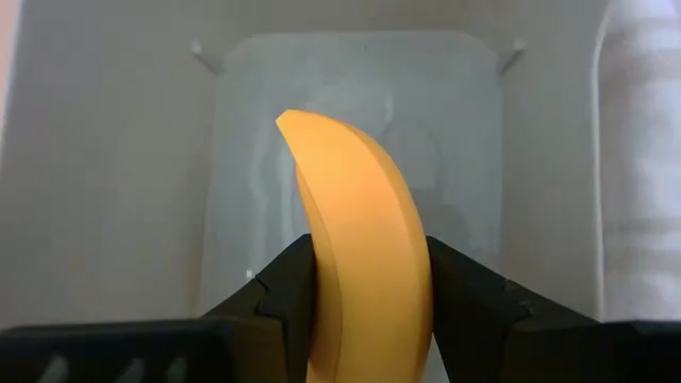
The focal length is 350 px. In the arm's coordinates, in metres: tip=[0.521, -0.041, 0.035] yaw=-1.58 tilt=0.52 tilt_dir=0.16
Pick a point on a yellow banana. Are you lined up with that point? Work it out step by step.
Yellow banana: pixel (356, 265)
Going straight down, the gripper lands at: (375, 254)
Gap right in the picture: about -0.004 m
Gap up in the picture: about -0.002 m
Picture right, in the arm's axes = (cos(yaw), sin(yaw)) = (cos(-1.58), sin(-1.58)) = (-0.009, -1.000)
Picture up, in the arm's axes = (-sin(yaw), cos(yaw)) = (1.000, -0.009)
Move = gap right * picture right + gap up * picture up = -0.004 * (-0.009, -1.000) + (-0.002) * (1.000, -0.009) = (-0.002, 0.004) m
Target = tip + move = (0.521, -0.041) + (-0.002, 0.004) = (0.519, -0.037) m
Distance to move = sqrt((-0.002)^2 + 0.004^2) = 0.004 m
Lined up (within 0.02 m)? 0.004 < 0.02, so yes
